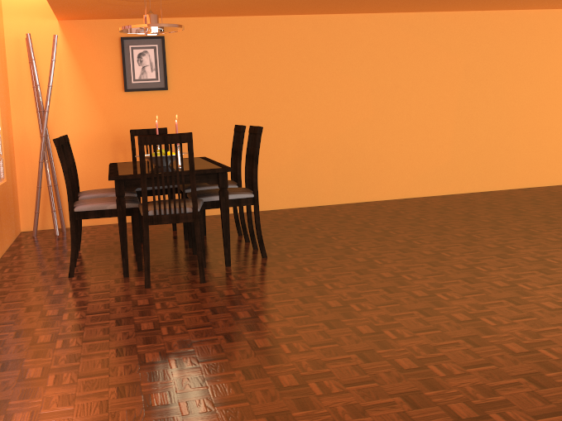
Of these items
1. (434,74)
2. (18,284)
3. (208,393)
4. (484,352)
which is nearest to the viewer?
(208,393)

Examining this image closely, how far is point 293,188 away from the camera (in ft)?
21.6

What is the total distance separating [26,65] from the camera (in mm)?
5954

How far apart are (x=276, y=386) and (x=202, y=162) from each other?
2.57m

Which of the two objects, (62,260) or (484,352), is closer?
(484,352)

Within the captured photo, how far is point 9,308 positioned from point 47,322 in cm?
41

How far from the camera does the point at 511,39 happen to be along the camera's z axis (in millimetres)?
6888

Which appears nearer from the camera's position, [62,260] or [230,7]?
[62,260]

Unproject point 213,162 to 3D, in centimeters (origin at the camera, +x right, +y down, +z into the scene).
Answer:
(-43, -31, 472)

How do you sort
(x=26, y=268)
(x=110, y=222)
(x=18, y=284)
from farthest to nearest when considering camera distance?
(x=110, y=222) → (x=26, y=268) → (x=18, y=284)

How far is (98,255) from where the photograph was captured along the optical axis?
4.86 m

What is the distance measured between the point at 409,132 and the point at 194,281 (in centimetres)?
343

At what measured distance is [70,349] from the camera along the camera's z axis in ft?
9.63

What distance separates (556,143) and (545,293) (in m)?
4.21

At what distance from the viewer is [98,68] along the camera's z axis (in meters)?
6.08

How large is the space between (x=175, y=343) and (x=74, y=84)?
3729 millimetres

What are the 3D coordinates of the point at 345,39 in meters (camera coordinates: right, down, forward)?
(0.58, -1.54, 6.52)

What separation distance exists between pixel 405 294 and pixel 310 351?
2.85ft

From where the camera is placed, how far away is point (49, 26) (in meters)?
5.95

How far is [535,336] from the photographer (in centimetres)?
276

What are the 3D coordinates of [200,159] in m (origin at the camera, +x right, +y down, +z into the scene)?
(-0.56, -0.36, 5.12)

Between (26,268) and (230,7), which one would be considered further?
(230,7)

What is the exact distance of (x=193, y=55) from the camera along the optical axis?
624 cm
